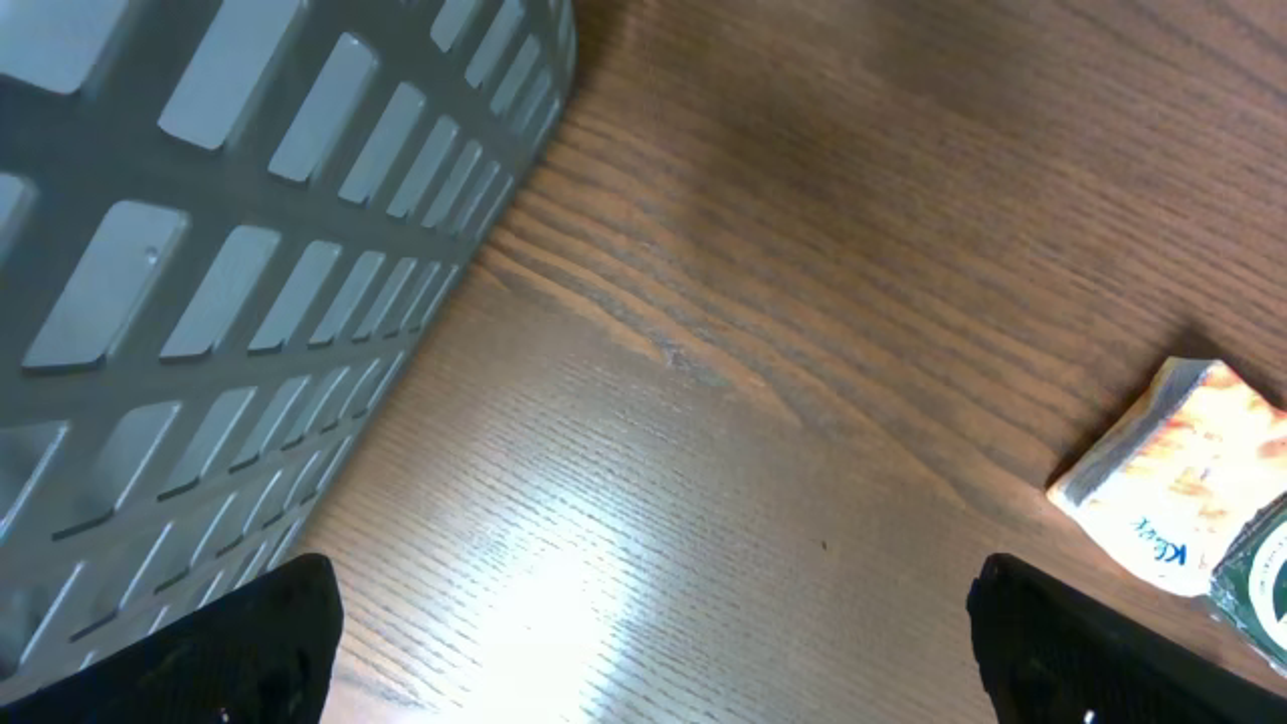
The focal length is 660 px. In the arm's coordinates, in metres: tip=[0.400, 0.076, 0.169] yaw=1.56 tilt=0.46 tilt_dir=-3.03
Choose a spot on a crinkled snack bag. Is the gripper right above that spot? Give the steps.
Crinkled snack bag: at (1181, 473)
Spot straight below the gripper: (671, 443)
Gap right in the picture: about 0.185 m
Gap up in the picture: about -0.003 m
Picture right, in the arm's axes = (cos(yaw), sin(yaw)) = (cos(1.56), sin(1.56)) = (0.011, 1.000)
Picture up, in the arm's axes = (-sin(yaw), cos(yaw)) = (-1.000, 0.011)
Move = gap right * picture right + gap up * picture up = 0.185 * (0.011, 1.000) + (-0.003) * (-1.000, 0.011) = (0.005, 0.185) m
Target = tip + move = (0.400, 0.076) + (0.005, 0.185) = (0.405, 0.261) m
Distance to move = sqrt(0.005^2 + 0.185^2) = 0.185 m
Lined up (within 0.02 m)? 0.185 >= 0.02, so no
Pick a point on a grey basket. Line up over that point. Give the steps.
Grey basket: at (270, 149)
Spot straight below the gripper: (671, 443)
Gap right in the picture: about -0.069 m
Gap up in the picture: about 0.071 m
Picture right, in the arm's axes = (cos(yaw), sin(yaw)) = (cos(1.56), sin(1.56)) = (0.011, 1.000)
Picture up, in the arm's axes = (-sin(yaw), cos(yaw)) = (-1.000, 0.011)
Move = gap right * picture right + gap up * picture up = -0.069 * (0.011, 1.000) + 0.071 * (-1.000, 0.011) = (-0.072, -0.068) m
Target = tip + move = (0.400, 0.076) + (-0.072, -0.068) = (0.328, 0.008) m
Distance to move = sqrt((-0.072)^2 + (-0.068)^2) = 0.099 m
Lined up before moving (within 0.02 m)? 0.099 >= 0.02, so no
